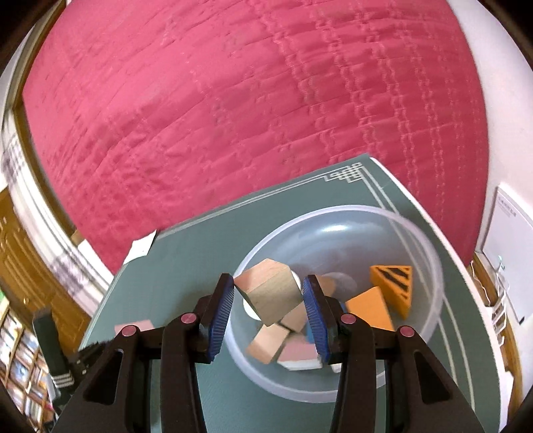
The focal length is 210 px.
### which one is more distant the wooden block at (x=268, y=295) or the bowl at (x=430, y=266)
The bowl

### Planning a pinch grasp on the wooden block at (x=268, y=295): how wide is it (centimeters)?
3.2 cm

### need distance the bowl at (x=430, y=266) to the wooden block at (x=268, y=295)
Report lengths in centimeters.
14.7 cm

